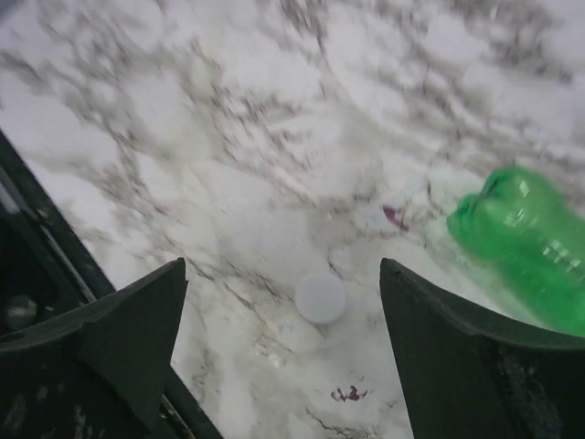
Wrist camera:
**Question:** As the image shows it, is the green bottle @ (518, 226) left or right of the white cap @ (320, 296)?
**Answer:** right

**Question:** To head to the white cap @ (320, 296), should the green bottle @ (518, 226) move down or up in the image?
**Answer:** down

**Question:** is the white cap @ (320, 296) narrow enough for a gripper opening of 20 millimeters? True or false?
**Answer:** false

